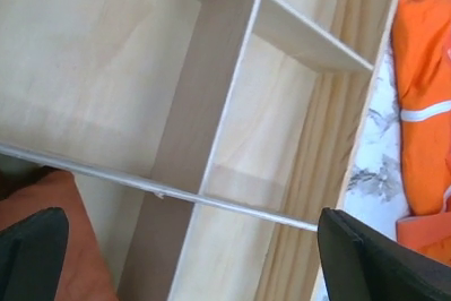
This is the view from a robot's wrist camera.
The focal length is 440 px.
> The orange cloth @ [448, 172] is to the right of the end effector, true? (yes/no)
yes
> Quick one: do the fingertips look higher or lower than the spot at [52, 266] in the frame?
In the frame, the fingertips appear higher than the spot at [52, 266].
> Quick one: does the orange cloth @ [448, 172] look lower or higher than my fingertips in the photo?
The orange cloth @ [448, 172] is higher in the photo.
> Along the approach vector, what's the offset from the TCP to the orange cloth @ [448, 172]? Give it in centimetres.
I'd say 19.7 cm.
